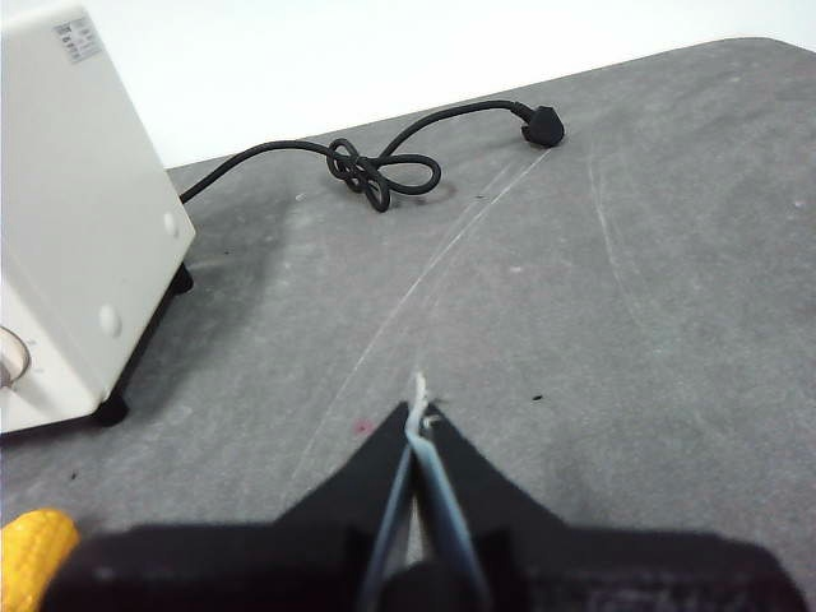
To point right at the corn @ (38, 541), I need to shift 0.16 metres to the left and 0.11 metres down.
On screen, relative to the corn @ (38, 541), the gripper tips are higher.
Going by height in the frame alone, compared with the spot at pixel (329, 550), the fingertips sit higher.
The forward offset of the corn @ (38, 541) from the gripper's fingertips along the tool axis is 0.08 metres.
